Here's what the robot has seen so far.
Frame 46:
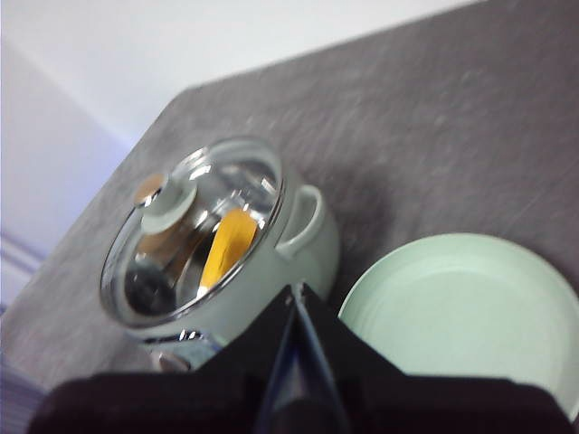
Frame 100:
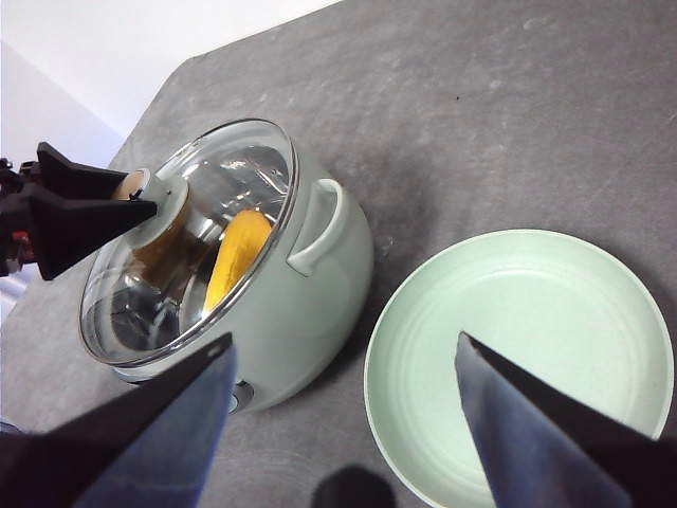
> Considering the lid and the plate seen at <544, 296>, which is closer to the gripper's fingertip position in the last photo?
plate
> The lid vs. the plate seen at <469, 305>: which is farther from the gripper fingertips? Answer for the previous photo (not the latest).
lid
